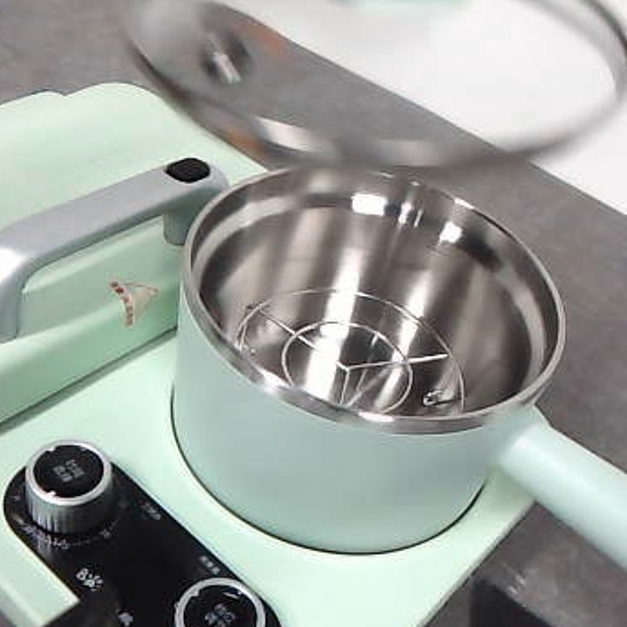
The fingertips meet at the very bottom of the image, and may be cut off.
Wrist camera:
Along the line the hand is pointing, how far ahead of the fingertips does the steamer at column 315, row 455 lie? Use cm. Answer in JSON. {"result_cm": 16.9}
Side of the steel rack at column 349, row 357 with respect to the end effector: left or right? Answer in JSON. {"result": "right"}
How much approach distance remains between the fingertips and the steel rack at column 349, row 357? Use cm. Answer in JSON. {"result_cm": 26.6}
